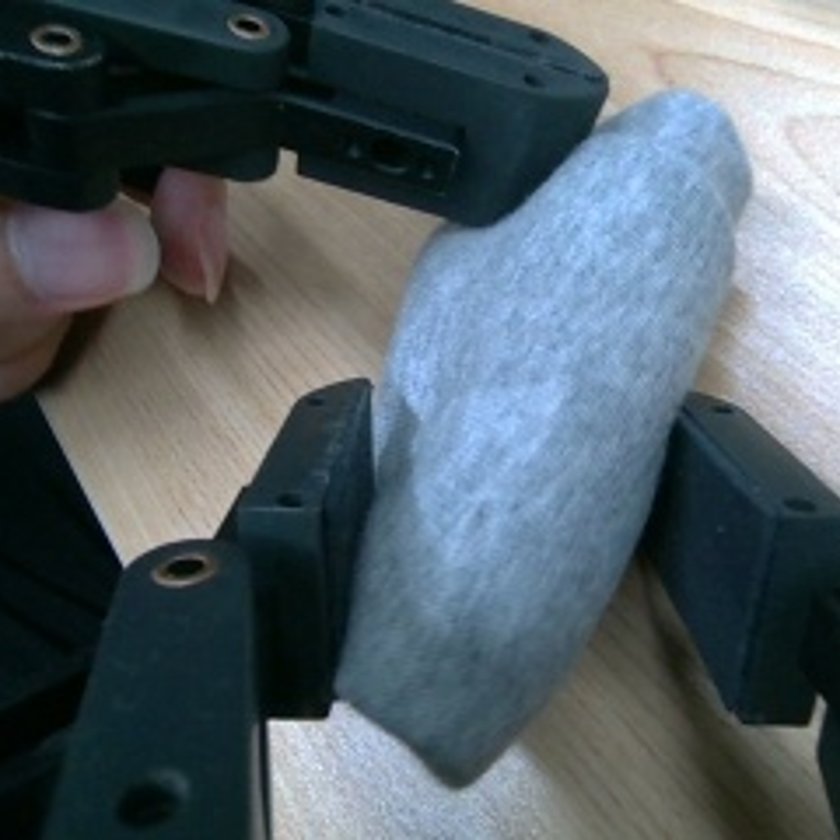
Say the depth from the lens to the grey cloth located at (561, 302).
Approx. 8.0 centimetres.
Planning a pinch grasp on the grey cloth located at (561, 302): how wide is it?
Approx. 3.4 centimetres.
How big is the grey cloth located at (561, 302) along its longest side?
Approx. 7.8 centimetres.
